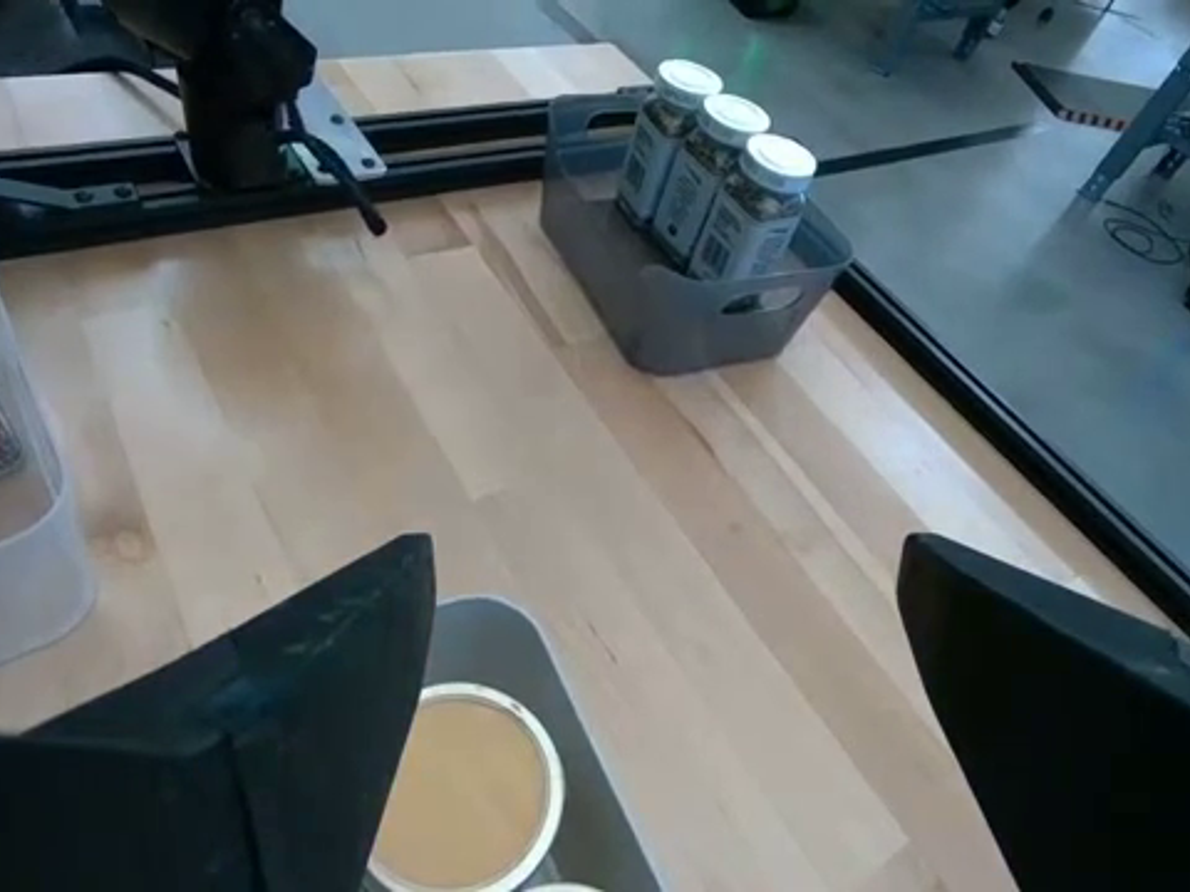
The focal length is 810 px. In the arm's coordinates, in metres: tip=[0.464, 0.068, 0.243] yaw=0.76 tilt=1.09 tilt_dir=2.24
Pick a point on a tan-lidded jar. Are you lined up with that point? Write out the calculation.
Tan-lidded jar: at (462, 781)
Where the gripper would land if lowered straight down: (551, 856)
Offset right in the picture: about -0.025 m
Offset up in the picture: about 0.018 m
Picture right, in the arm's axes = (cos(yaw), sin(yaw)) = (cos(0.76), sin(0.76)) = (0.725, 0.689)
Picture up, in the arm's axes = (-sin(yaw), cos(yaw)) = (-0.689, 0.725)
Move = offset right * picture right + offset up * picture up = -0.025 * (0.725, 0.689) + 0.018 * (-0.689, 0.725) = (-0.031, -0.004) m
New position = tip + move = (0.464, 0.068) + (-0.031, -0.004) = (0.433, 0.064) m
Distance to move = sqrt((-0.031)^2 + (-0.004)^2) = 0.031 m
Lined up (within 0.02 m)? 0.031 >= 0.02, so no
